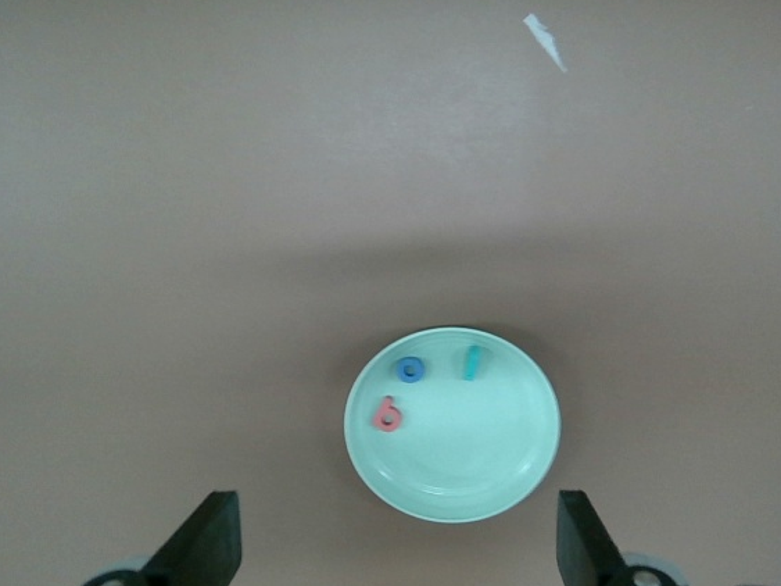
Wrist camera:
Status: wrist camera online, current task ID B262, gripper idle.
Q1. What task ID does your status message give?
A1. The current task ID is B262.

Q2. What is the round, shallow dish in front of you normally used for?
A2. Serving or holding food

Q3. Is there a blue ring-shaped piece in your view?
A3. Yes, there is a blue ring-shaped piece in view.

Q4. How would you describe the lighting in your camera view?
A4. Dim and soft, with diffuse shadows

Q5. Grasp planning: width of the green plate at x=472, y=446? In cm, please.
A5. That'd be about 19.8 cm.

